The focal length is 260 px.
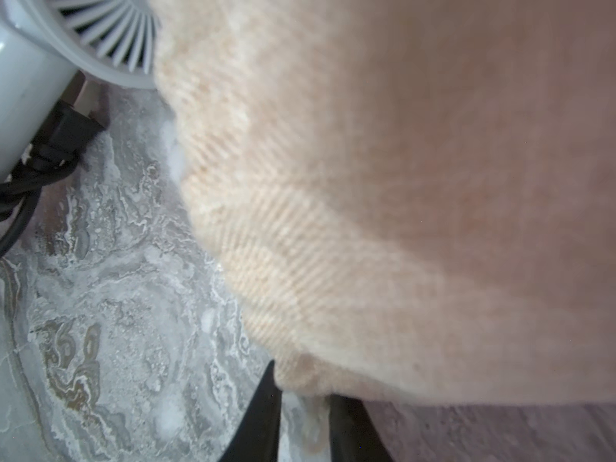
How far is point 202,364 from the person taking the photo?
0.115 metres

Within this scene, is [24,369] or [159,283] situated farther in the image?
[24,369]

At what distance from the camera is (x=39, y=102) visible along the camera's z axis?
10.0 centimetres

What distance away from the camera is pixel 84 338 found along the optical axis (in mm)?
134

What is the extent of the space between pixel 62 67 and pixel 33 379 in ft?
0.522

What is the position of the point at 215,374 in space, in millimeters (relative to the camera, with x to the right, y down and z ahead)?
(-41, 58, 113)

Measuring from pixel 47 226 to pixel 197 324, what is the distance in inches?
4.23

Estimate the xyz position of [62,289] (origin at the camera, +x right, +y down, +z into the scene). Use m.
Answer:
(-0.134, 0.030, 0.138)

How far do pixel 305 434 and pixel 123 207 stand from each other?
12.6 centimetres

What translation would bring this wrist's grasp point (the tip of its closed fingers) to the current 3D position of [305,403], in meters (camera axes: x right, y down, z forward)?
(0.001, 0.013, 0.006)

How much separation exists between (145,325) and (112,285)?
0.089ft

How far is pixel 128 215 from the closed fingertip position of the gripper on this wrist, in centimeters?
10.7

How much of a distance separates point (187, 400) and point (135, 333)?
39 millimetres

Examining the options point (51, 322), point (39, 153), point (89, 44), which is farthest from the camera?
point (51, 322)

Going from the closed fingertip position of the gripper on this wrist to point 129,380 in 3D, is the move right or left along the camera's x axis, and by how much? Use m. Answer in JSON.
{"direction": "left", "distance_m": 0.086}

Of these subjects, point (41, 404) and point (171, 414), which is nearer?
point (171, 414)

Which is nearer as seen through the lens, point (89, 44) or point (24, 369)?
point (89, 44)

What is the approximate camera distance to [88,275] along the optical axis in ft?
0.436

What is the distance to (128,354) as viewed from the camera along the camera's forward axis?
0.415 feet

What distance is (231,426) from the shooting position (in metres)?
0.111

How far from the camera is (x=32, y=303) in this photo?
0.145 metres

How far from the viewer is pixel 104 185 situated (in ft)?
0.424

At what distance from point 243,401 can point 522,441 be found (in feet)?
0.322

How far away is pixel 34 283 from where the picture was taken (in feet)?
0.473

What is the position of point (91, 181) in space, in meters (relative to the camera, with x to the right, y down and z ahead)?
(-0.113, -0.024, 0.131)

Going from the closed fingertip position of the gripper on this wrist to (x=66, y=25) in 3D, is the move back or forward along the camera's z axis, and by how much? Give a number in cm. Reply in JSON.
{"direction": "back", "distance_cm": 2.4}

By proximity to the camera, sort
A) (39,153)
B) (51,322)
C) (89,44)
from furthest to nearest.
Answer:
(51,322), (39,153), (89,44)
